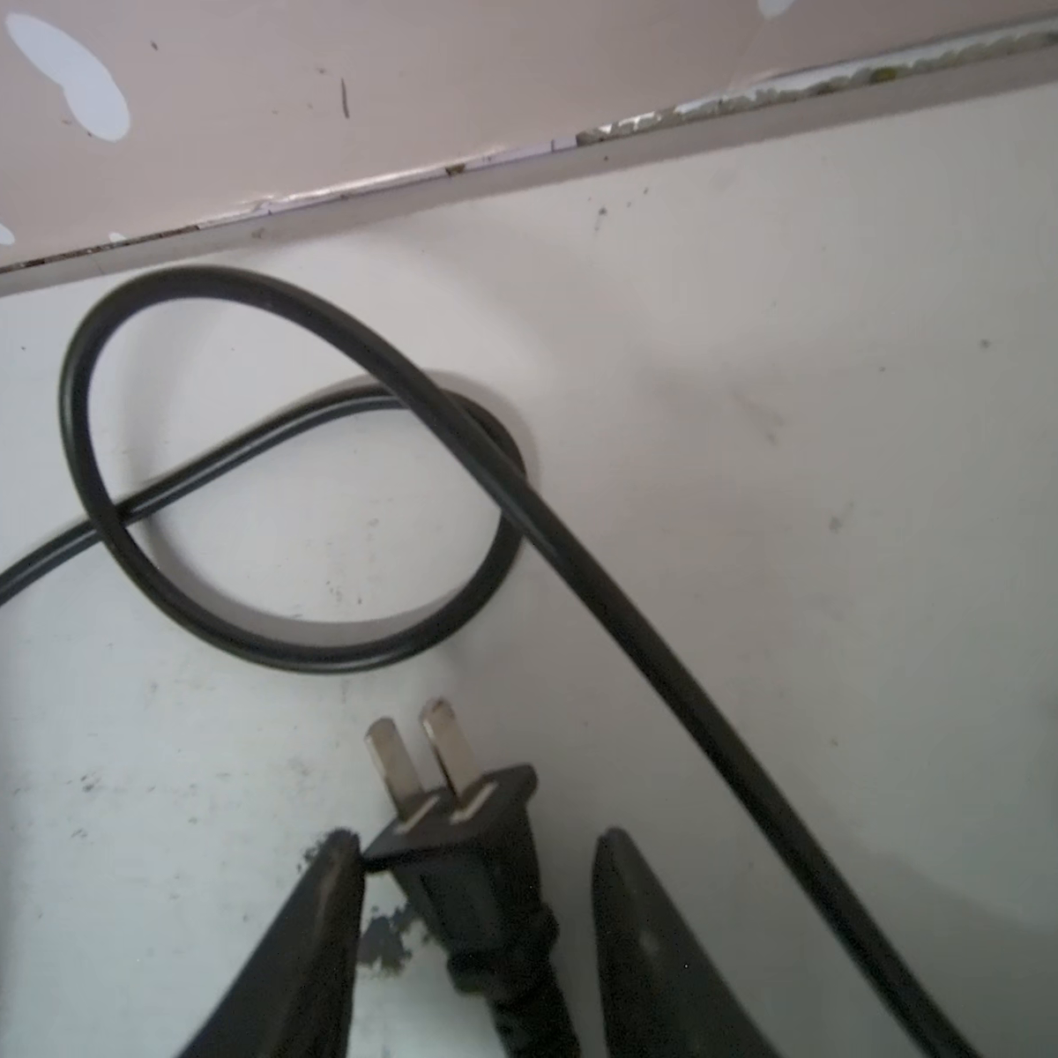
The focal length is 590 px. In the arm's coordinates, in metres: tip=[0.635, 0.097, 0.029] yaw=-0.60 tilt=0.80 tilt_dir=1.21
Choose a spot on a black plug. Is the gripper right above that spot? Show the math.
Black plug: at (459, 879)
Where the gripper would land: (481, 861)
Error right in the image ≈ -0.001 m
Error up in the image ≈ -0.001 m
Image right, in the arm's axes = (cos(yaw), sin(yaw)) = (cos(-0.60), sin(-0.60)) = (0.825, -0.565)
Image up, in the arm's axes = (-sin(yaw), cos(yaw)) = (0.565, 0.825)
Move = error right * image right + error up * image up = -0.001 * (0.825, -0.565) + (-0.001) * (0.565, 0.825) = (-0.001, 0.000) m
New position = tip + move = (0.635, 0.097) + (-0.001, 0.000) = (0.634, 0.097) m
Length of the move = sqrt((-0.001)^2 + 0.000^2) = 0.001 m
Lined up (within 0.02 m)? 0.001 < 0.02, so yes
